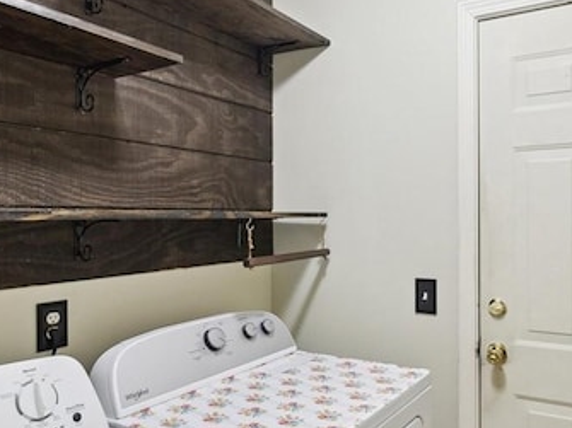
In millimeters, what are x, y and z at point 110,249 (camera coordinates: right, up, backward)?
(-505, -107, -1647)

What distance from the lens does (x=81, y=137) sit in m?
1.58

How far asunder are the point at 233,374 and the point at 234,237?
59cm

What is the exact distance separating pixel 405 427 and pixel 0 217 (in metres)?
1.11

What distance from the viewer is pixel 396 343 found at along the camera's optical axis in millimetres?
1956

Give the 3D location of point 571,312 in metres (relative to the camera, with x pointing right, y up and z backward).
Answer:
(0.89, -0.31, -1.64)

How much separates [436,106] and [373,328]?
0.82 metres

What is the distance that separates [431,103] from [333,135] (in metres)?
0.39

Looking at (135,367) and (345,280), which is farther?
(345,280)

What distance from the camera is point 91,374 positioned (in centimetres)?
146

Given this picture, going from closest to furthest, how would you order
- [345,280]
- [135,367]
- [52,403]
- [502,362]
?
[52,403], [135,367], [502,362], [345,280]

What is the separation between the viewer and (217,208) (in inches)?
78.2

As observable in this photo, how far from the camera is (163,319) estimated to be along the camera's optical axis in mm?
1772

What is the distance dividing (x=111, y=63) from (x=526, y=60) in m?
1.24

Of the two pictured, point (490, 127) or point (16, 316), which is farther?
point (490, 127)

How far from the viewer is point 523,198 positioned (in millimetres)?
1731

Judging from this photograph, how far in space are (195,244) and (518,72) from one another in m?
1.21

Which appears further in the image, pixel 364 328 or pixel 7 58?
pixel 364 328

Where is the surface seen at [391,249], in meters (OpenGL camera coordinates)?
(0.38, -0.13, -1.97)

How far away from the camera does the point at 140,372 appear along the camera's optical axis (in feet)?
4.69

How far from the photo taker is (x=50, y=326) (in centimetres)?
146

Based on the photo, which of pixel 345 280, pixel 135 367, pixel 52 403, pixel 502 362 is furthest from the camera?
pixel 345 280

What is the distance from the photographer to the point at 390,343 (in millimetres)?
1971
